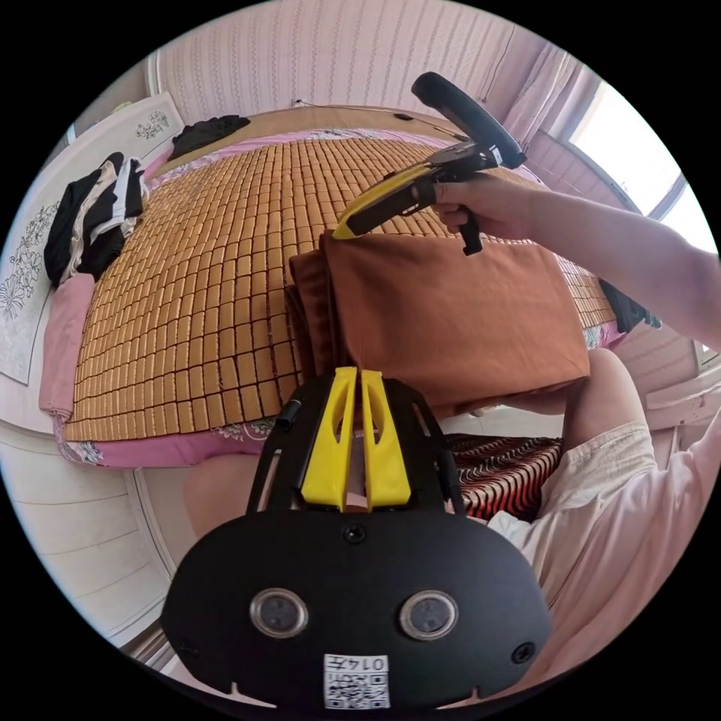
Figure out whether the spot at (x=427, y=538) or the spot at (x=263, y=407) is nearer the camera.
Answer:
spot at (x=427, y=538)
Ranking the spot at (x=537, y=486) and the spot at (x=309, y=198) by distance from the camera, which comes out farther?
Answer:
spot at (x=309, y=198)
Now find how far the spot at (x=309, y=198) is from the spot at (x=250, y=456). Report lengths in mm. Number only.
Answer:
513
